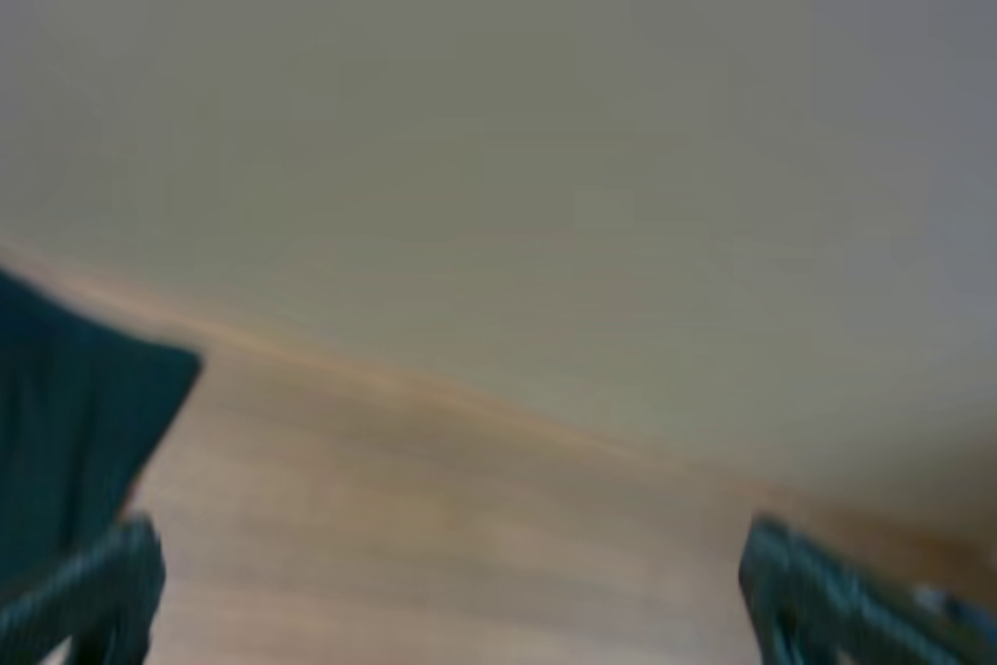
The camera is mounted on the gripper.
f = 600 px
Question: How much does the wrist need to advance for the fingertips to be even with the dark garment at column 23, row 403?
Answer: 28.5 cm

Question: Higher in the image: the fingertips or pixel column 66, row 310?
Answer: pixel column 66, row 310

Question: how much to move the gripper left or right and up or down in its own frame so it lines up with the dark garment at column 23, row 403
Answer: left 30.9 cm, down 15.8 cm

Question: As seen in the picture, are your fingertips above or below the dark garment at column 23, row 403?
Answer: below

